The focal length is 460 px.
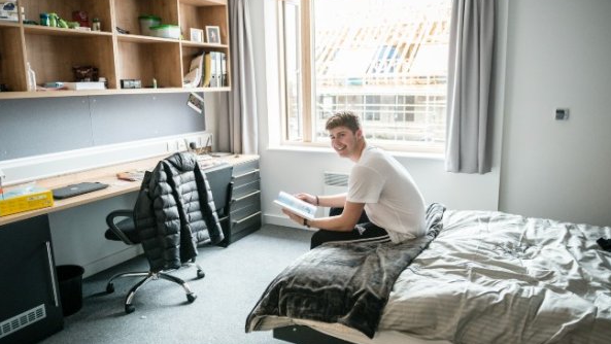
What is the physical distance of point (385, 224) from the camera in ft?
7.95

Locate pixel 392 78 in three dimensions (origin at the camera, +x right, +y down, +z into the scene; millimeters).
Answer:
(775, -834, 4118)

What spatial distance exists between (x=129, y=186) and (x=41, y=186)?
0.50 metres

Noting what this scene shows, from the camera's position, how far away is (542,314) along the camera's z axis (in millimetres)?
1683

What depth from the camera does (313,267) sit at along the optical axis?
2.12 m

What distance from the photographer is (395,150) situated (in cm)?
407

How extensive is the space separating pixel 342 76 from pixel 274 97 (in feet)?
2.24

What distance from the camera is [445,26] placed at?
12.5 feet

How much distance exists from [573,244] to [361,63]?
2.51 meters

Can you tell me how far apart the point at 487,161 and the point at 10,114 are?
129 inches

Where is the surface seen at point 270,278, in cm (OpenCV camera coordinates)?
(-25, 76, 328)

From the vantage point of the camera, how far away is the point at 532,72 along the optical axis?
3307 mm

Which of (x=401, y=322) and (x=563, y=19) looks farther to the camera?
(x=563, y=19)

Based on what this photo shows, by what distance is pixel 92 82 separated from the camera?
9.81ft

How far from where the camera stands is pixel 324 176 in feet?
13.8

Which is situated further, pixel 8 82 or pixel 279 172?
pixel 279 172

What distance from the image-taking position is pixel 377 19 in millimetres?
4122

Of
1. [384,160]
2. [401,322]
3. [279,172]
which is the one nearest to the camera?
[401,322]

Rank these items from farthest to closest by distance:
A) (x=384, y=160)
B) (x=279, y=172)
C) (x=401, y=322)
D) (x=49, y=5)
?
1. (x=279, y=172)
2. (x=49, y=5)
3. (x=384, y=160)
4. (x=401, y=322)

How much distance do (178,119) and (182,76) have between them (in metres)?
0.56

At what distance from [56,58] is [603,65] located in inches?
145

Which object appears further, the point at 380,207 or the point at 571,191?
the point at 571,191

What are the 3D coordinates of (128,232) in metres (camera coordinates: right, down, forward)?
(-1.09, 0.37, 2.86)
